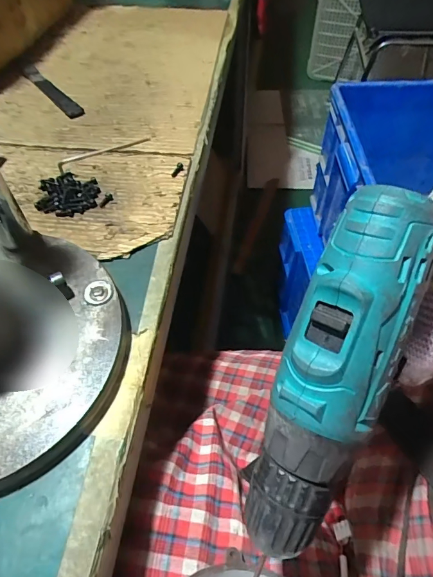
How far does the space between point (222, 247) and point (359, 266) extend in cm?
108.3

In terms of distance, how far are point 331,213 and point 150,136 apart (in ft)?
1.59

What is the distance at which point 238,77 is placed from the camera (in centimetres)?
94.4

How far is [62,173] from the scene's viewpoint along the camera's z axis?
396 mm

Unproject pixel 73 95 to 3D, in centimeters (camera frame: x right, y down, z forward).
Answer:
(-18.2, -24.6, 50.3)

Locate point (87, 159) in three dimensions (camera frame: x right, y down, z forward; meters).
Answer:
(-0.136, -0.135, 0.415)

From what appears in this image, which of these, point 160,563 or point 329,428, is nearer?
point 329,428

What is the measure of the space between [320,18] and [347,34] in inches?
6.48

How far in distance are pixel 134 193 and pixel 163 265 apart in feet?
0.32

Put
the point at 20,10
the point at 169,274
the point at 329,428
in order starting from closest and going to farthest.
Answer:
the point at 329,428 < the point at 169,274 < the point at 20,10

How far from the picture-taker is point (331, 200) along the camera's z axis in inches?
31.72

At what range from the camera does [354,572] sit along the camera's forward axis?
0.28m

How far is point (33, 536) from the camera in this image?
0.21m

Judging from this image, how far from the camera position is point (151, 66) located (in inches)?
21.34

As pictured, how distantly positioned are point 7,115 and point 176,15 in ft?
1.14

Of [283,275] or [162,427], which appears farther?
[283,275]

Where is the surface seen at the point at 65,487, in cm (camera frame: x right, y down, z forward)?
(-8.7, 11.5, 22.9)

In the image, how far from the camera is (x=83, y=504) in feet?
0.73

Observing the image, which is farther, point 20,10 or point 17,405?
point 20,10

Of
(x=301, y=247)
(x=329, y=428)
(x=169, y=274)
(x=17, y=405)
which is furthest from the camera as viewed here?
(x=301, y=247)

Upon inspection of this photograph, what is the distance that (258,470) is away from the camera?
0.652ft

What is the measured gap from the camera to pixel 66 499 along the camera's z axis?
8.89 inches
